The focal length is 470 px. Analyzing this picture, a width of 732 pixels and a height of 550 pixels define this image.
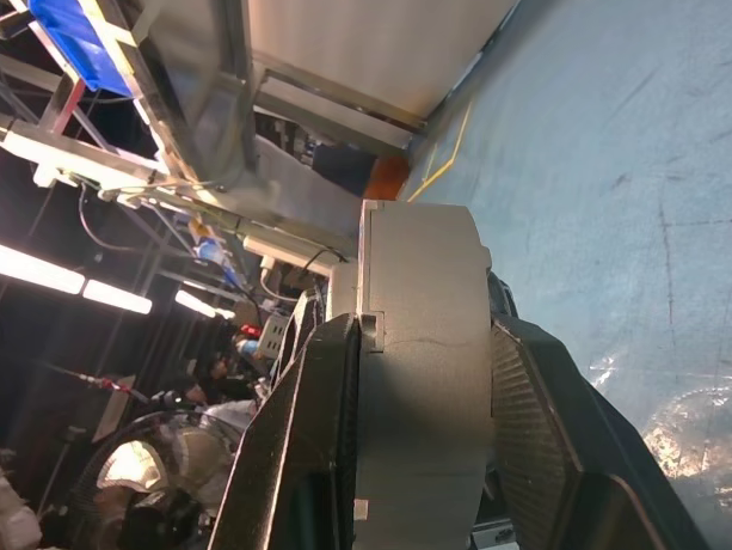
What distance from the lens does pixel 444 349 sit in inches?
3.49

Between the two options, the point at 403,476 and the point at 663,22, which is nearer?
the point at 403,476

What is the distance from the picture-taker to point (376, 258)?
0.10 m

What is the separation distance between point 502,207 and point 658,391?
0.950 ft

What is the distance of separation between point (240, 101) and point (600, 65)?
2.407 feet

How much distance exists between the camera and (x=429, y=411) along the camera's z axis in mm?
86

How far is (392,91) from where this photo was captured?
39.09 inches

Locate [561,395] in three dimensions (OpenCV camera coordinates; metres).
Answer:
(0.028, 0.017, 0.068)

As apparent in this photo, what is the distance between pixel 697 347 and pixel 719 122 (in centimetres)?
11.3

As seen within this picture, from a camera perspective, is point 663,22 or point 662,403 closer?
point 662,403

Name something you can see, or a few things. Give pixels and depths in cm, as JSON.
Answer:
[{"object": "housing", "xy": [424, 370], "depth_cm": 8.8}]

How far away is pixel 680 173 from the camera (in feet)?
0.80

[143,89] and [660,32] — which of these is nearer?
[660,32]

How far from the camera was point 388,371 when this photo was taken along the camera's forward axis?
3.44 inches

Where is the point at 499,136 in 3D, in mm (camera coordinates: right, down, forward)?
(159, -163, 557)

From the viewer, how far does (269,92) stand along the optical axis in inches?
39.67

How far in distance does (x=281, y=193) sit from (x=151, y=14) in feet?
1.78

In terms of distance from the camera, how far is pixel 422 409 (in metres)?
0.09
